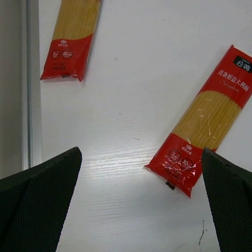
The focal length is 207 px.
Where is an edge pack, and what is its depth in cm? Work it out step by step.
Position in the image: (72, 39)
Edge pixels: (53, 35), (90, 45)
Span in pixels = sqrt((90 - 53)^2 + (45 - 35)^2) = 38 px
Physical span: about 7.4 cm
Distance = focal length * physical span / span in pixels = 207 * 7.4 / 38 = 40.3 cm
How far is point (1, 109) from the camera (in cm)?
39.7
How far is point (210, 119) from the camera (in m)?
0.359
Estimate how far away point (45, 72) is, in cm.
38.6
